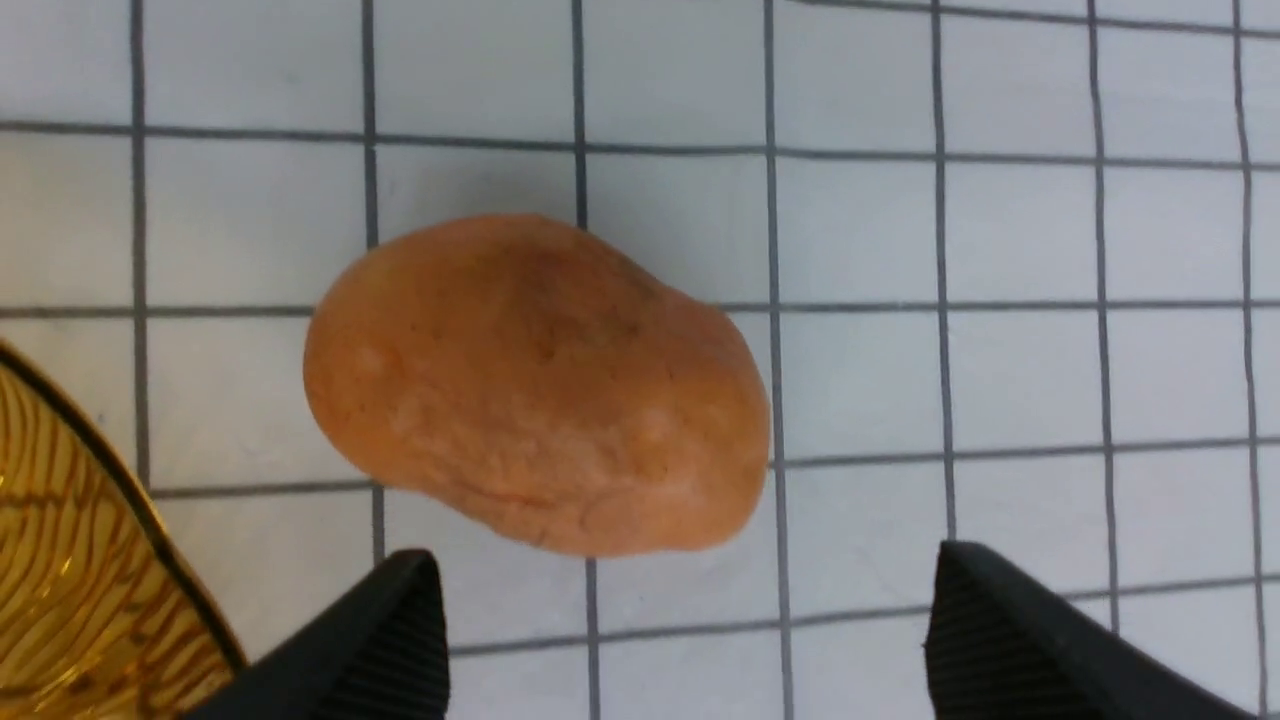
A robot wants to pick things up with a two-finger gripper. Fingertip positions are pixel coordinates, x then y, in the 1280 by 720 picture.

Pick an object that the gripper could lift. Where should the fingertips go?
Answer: [[469, 573], [630, 205]]

